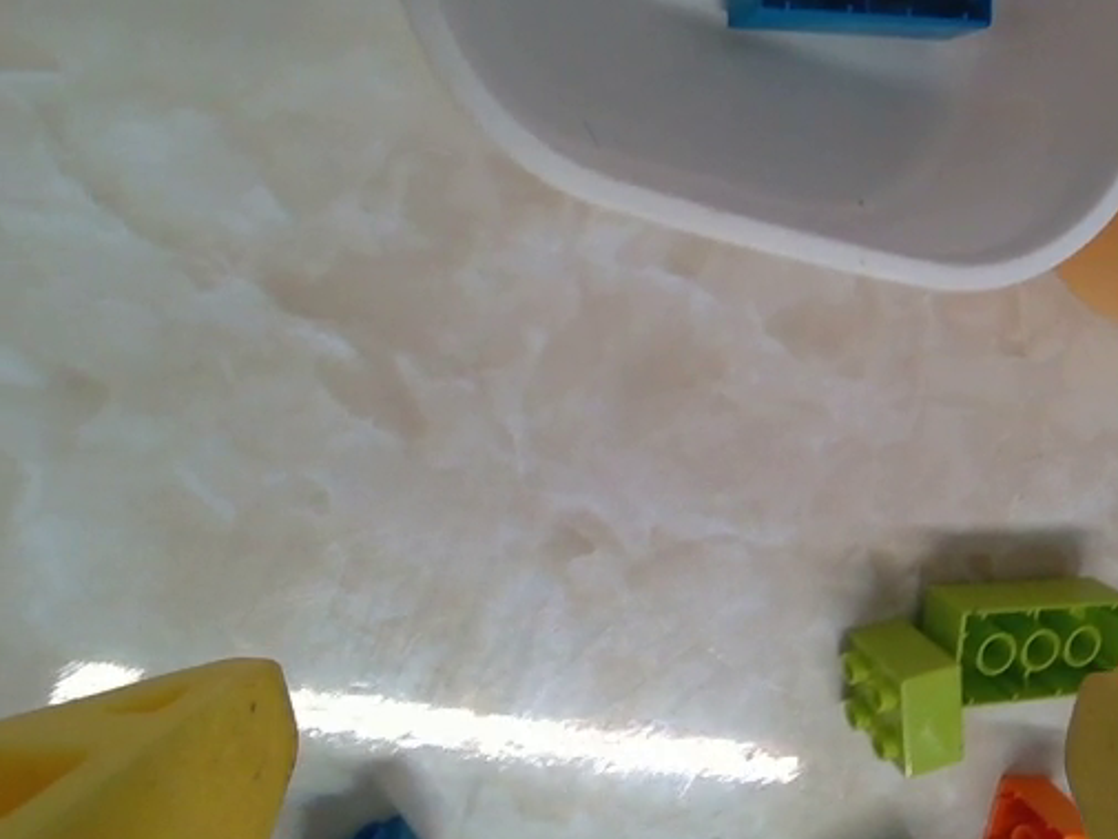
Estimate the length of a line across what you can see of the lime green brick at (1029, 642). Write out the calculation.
True span ≈ 3.5 cm
Edge pixels: (1026, 582), (1032, 697)
Span in the image = √((1032 - 1026)² + (697 - 582)²) = 115 px
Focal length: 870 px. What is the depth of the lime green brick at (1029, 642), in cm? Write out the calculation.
Depth = focal length × true span / span in the image = 870 × 3.5 / 115 = 26.5 cm
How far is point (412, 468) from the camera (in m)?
0.22
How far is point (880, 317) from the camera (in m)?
0.25
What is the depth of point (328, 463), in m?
0.21
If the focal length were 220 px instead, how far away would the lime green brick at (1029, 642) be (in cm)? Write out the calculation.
Depth = focal length × true span / span in the image = 220 × 3.5 / 115 = 6.7 cm
